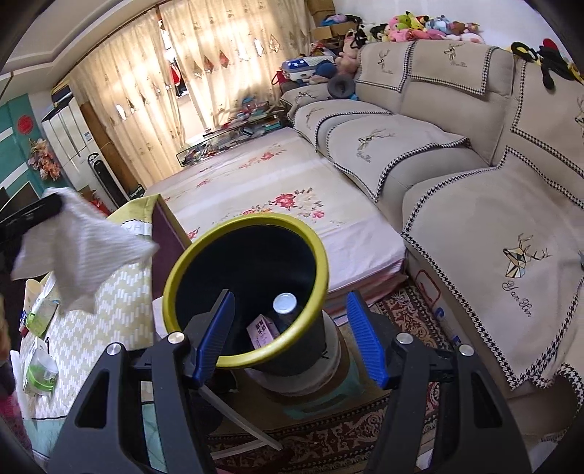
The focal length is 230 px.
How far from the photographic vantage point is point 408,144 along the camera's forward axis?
2.464ft

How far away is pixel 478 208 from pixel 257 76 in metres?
2.614

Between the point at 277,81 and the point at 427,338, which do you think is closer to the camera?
the point at 427,338

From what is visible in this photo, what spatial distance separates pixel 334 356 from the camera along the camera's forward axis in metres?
0.404

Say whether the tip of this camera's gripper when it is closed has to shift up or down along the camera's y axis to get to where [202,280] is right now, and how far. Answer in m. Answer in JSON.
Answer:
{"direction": "down", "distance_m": 0.033}

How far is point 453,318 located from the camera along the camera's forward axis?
1.856 feet

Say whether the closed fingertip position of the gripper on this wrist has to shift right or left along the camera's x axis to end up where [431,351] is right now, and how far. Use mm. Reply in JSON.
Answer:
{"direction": "right", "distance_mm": 54}

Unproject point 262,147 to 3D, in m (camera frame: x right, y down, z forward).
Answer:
(-0.249, -0.835, 1.933)

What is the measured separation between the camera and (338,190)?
1156 mm

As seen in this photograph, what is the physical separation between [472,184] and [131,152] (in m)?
3.227

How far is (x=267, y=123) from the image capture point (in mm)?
2204

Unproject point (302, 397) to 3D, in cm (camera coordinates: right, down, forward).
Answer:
(2.8, 36.0, 41.6)

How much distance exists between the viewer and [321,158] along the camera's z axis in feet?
4.878

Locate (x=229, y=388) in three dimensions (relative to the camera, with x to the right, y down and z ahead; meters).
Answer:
(-0.225, 0.551, 0.674)

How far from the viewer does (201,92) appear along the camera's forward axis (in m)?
2.114

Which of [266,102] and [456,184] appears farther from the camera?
[266,102]

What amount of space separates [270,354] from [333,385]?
338 millimetres

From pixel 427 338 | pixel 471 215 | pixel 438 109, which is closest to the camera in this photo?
pixel 471 215

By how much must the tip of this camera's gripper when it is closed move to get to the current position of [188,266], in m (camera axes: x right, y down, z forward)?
(-0.161, 0.007, 0.199)

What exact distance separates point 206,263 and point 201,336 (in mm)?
294

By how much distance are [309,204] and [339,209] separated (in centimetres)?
16.7

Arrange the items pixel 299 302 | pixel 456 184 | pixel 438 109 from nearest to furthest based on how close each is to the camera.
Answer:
pixel 299 302 < pixel 456 184 < pixel 438 109

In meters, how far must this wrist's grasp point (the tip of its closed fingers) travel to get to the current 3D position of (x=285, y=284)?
0.293

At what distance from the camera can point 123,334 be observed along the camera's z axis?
0.192 meters

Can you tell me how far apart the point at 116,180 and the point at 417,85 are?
292.3 cm

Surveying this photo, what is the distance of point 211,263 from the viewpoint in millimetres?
358

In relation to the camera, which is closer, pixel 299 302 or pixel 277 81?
pixel 299 302
